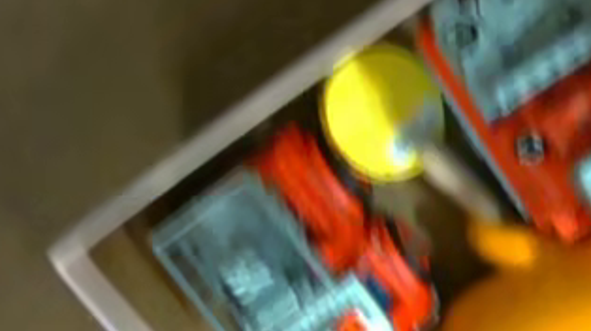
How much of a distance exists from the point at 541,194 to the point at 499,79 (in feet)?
0.140

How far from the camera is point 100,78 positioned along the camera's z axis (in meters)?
0.278

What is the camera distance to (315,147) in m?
0.214

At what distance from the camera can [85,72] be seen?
279 mm

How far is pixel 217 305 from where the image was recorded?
20.5 centimetres

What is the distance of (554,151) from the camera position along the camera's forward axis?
18.0cm

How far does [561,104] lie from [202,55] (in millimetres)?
152

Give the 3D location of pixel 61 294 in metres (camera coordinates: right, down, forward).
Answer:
(-0.109, 0.061, 0.309)

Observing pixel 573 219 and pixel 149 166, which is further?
pixel 149 166

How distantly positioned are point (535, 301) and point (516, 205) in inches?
1.62

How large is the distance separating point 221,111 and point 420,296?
0.379 ft

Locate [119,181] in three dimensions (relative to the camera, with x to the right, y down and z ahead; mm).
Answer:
(-77, 7, 288)

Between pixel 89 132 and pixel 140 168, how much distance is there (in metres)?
0.027

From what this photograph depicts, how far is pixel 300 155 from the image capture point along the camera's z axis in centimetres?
20.7

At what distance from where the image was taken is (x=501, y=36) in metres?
0.181

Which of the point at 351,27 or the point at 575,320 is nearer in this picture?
the point at 575,320

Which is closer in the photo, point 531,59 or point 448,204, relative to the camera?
point 531,59

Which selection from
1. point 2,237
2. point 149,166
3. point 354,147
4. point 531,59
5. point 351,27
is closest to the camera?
point 531,59

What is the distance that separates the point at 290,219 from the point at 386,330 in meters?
0.049

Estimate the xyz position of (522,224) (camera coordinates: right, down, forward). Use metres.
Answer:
(0.089, 0.023, 0.228)

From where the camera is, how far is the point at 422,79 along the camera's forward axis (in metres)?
0.226

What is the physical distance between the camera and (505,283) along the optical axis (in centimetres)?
22.3

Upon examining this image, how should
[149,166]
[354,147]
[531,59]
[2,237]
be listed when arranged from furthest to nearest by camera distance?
[2,237] → [149,166] → [354,147] → [531,59]
